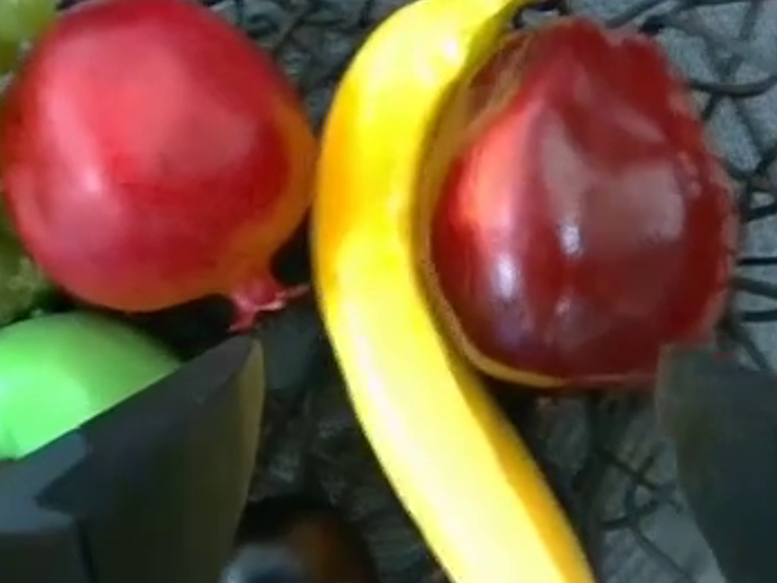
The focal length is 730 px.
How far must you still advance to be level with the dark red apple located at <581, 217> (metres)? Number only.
0.048
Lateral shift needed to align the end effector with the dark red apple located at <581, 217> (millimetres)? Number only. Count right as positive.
28
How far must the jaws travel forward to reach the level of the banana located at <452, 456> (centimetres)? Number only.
5.5
